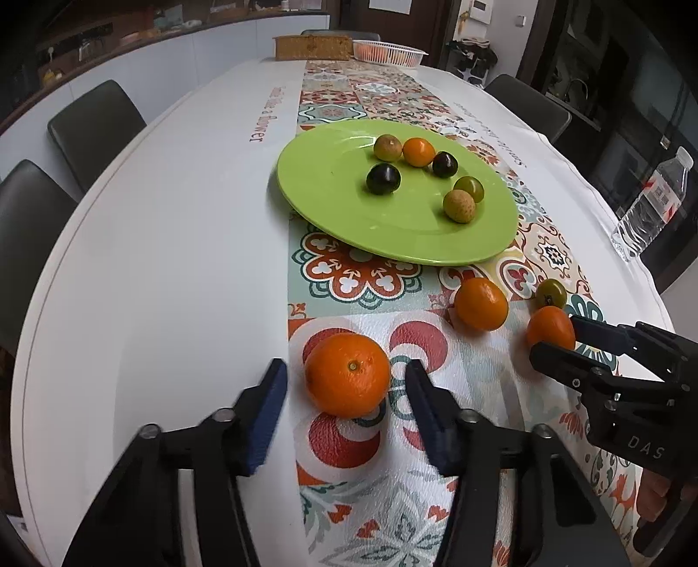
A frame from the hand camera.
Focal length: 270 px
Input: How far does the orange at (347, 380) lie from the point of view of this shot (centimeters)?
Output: Roughly 10.3 cm.
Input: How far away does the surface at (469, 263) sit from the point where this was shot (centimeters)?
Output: It's about 15.7 cm away.
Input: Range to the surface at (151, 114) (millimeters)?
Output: Roughly 765 mm from the viewpoint.
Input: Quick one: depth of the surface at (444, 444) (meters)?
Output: Close to 0.068 m.
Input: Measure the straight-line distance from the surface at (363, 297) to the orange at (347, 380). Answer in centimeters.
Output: Approximately 6.7 cm.
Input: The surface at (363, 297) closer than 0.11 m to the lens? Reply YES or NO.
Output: NO
